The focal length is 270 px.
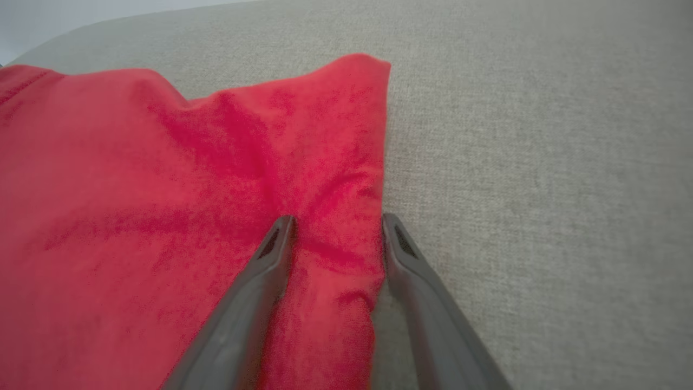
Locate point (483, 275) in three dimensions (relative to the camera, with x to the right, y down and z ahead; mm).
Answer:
(45, 20, 88)

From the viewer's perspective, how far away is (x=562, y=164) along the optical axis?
0.335ft

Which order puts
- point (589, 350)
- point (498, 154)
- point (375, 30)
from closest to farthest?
point (589, 350)
point (498, 154)
point (375, 30)

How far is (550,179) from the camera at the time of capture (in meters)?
0.100

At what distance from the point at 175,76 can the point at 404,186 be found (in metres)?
0.196

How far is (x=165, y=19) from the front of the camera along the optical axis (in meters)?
0.284

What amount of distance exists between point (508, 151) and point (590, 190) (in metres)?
0.032

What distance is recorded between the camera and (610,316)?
76mm

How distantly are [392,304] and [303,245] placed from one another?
1.57 inches

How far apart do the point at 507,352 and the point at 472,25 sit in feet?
0.608

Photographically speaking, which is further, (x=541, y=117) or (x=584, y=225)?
(x=541, y=117)

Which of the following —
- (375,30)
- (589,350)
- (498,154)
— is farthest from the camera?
(375,30)

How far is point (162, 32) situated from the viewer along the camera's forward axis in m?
0.258

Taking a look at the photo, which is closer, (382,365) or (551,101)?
(382,365)

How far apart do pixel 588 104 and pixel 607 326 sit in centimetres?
9.6

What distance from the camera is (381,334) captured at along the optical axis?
0.279 feet

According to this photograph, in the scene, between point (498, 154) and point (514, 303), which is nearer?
point (514, 303)

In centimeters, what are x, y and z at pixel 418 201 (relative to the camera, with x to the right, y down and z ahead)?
(2.8, -0.5, 10.5)

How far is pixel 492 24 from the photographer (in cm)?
16.1

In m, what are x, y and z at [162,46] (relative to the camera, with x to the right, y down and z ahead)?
(-0.171, -0.155, 0.237)

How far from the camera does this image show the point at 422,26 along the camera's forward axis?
173 mm

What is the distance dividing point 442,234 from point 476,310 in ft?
0.090

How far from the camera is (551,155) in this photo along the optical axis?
0.105 m
